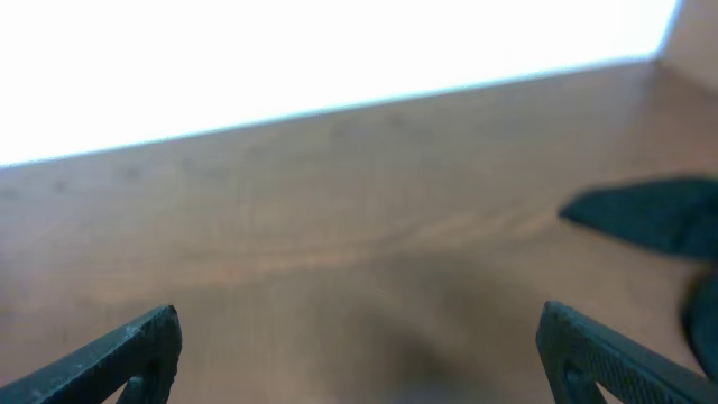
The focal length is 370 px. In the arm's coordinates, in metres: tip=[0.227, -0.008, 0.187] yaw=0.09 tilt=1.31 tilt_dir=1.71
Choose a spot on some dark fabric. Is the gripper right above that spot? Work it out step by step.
Dark fabric: pixel (659, 213)
Spot straight below the gripper: below the picture
Offset right in the picture ~ 0.264 m
Offset up in the picture ~ 0.213 m
Picture right, in the arm's axes = (cos(yaw), sin(yaw)) = (cos(0.09), sin(0.09)) = (0.996, 0.090)
Picture up, in the arm's axes = (-sin(yaw), cos(yaw)) = (-0.090, 0.996)
Move = offset right * picture right + offset up * picture up = 0.264 * (0.996, 0.090) + 0.213 * (-0.090, 0.996) = (0.244, 0.236) m
Target = tip + move = (0.227, -0.008) + (0.244, 0.236) = (0.471, 0.228) m
Length of the move = sqrt(0.244**2 + 0.236**2) = 0.339 m
Lined up (within 0.02 m)? 0.339 >= 0.02, so no
